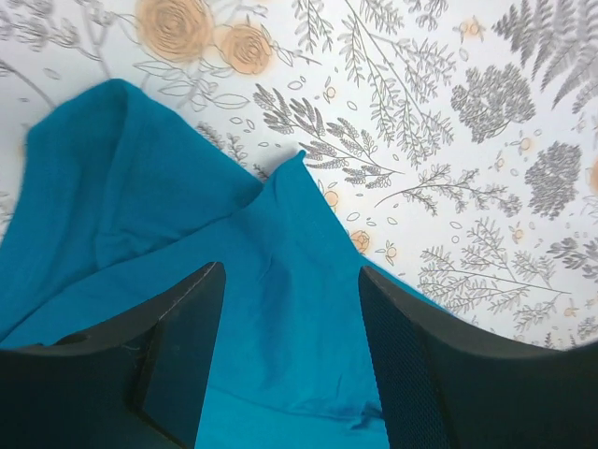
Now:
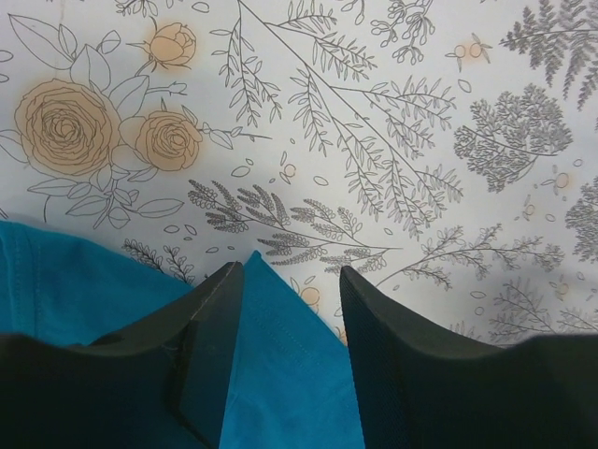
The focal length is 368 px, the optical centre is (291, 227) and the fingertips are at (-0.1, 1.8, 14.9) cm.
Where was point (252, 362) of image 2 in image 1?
[287, 237]
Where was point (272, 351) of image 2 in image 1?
[302, 234]
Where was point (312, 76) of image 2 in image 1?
[357, 23]
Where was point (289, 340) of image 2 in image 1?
[312, 230]
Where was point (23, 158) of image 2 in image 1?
[136, 39]
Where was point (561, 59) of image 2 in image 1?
[532, 49]
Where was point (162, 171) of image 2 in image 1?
[237, 72]
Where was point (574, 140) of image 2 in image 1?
[536, 114]
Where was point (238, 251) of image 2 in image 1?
[282, 150]
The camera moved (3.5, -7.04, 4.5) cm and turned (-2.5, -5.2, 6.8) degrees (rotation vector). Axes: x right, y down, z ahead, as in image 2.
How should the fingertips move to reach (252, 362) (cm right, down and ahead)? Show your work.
In image 1: (287, 237)
Lens distortion: small
With the camera's turn undone = (287, 237) rotated by (2.5, 5.2, -6.8) degrees = (321, 219)
Disparity in y = 219 - 362 = -143 px
Pixels from centre = 219 - 227 = -8 px
Depth = (focal length · move down - pixels from centre · move ahead) / disparity = (368 · (-7.04) - (-8) · 4.5) / (-143) = (-2590.72 - (-36)) / (-143) = -2554.72 / (-143) = 17.9 cm
Right of the camera = (x - centre x) · depth / focal length = (252 - 291) · 17.9 / 368 = -1.9 cm
Down from the camera = (y - centre y) · depth / focal length = (362 - 227) · 17.9 / 368 = 6.6 cm
Offset = (right, down, depth) - fingertips = (-1.9, 6.6, 17.9) - (-0.1, 1.8, 14.9) = (-1.8, 4.8, 3.0) cm
If I closed now, would that point be between the fingertips? no
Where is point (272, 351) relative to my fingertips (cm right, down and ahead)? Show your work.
In image 1: (302, 234)
Lens distortion: small
With the camera's turn undone = (302, 234) rotated by (2.5, 5.2, -6.8) degrees = (335, 215)
Disparity in y = 215 - 351 = -136 px
Pixels from centre = 215 - 227 = -12 px
Depth = (focal length · move down - pixels from centre · move ahead) / disparity = (368 · (-7.04) - (-12) · 4.5) / (-136) = (-2590.72 - (-54)) / (-136) = -2536.72 / (-136) = 18.7 cm
Right of the camera = (x - centre x) · depth / focal length = (272 - 291) · 18.7 / 368 = -1.0 cm
Down from the camera = (y - centre y) · depth / focal length = (351 - 227) · 18.7 / 368 = 6.3 cm
Offset = (right, down, depth) - fingertips = (-1.0, 6.3, 18.7) - (-0.1, 1.8, 14.9) = (-0.9, 4.5, 3.8) cm
If I closed now, would that point be between the fingertips? no
